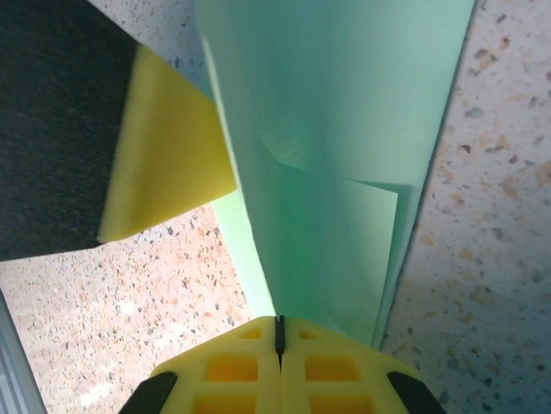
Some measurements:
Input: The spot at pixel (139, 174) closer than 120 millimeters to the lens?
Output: Yep.
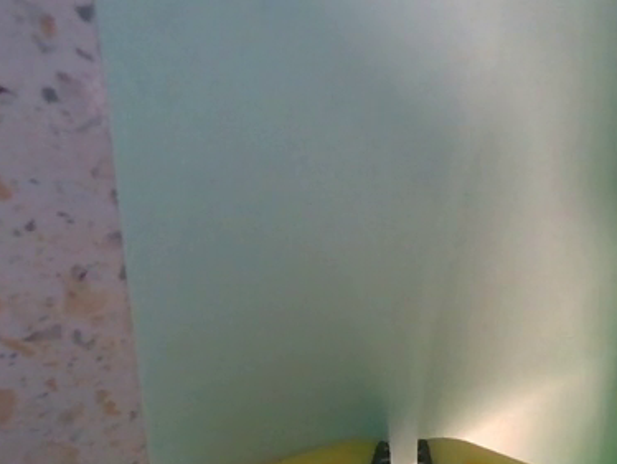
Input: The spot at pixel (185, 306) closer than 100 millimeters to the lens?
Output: Yep.
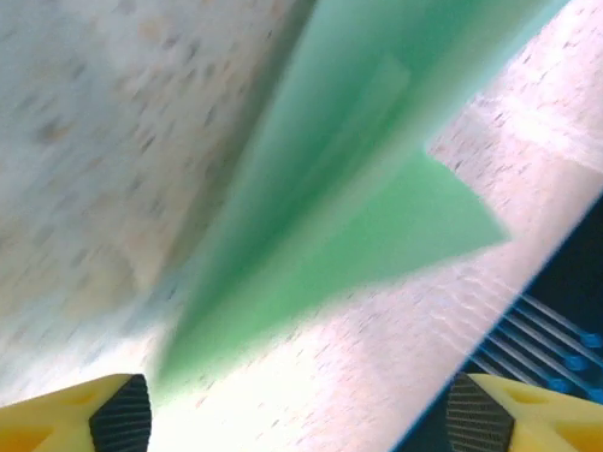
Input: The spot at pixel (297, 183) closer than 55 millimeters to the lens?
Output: Nope.
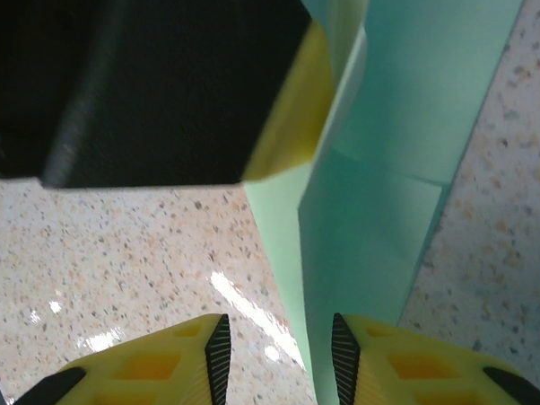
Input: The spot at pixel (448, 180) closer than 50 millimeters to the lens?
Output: Nope.
